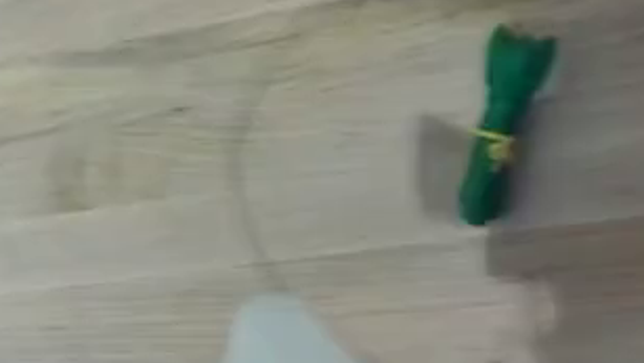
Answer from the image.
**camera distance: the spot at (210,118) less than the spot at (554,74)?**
No.

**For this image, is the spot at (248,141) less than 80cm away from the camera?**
Yes.

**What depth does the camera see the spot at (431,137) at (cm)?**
42.9

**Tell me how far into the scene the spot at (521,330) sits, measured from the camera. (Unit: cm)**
41.3

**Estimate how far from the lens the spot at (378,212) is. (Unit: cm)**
43.9

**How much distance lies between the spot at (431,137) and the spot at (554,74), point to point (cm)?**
7.6

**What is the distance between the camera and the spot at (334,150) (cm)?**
44.6

